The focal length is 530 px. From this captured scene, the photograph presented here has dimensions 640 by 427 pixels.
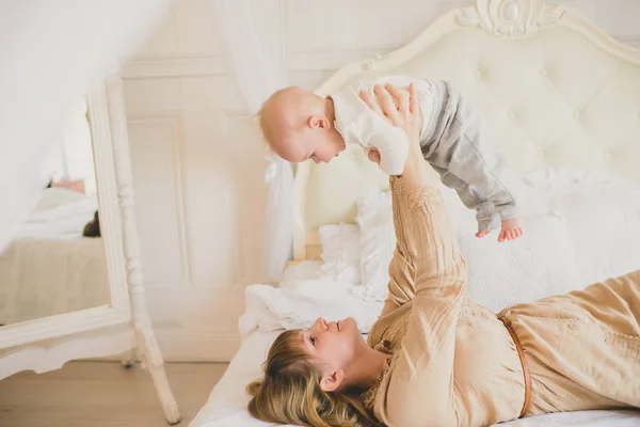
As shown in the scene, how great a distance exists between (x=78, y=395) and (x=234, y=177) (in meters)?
1.28

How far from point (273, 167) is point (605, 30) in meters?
1.55

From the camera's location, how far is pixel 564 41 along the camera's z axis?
7.31 ft

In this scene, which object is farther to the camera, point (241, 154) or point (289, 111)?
point (241, 154)

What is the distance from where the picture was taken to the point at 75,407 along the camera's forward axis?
2.45 metres

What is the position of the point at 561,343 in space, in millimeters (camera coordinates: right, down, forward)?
(596, 320, 1314)

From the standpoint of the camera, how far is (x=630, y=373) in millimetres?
1258

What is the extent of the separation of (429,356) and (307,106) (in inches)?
24.2

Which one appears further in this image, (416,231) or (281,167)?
(281,167)

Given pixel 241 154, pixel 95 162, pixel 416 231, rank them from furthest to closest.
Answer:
pixel 241 154, pixel 95 162, pixel 416 231

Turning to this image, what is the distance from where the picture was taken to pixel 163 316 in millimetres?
2809

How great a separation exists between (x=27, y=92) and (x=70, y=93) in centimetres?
5

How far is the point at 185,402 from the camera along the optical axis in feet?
8.11

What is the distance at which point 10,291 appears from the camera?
2.05m

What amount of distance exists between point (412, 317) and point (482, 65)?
152 cm

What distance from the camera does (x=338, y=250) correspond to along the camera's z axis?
7.26 feet

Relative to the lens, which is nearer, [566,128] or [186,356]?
[566,128]

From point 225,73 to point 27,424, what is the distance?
1.80m

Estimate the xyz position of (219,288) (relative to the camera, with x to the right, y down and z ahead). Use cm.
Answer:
(-52, 39, 275)

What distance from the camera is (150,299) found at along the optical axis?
2799mm

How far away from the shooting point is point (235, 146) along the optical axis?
258 cm

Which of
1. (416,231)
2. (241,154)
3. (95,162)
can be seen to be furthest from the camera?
(241,154)

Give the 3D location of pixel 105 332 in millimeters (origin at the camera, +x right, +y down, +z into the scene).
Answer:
(-953, 528, 2363)
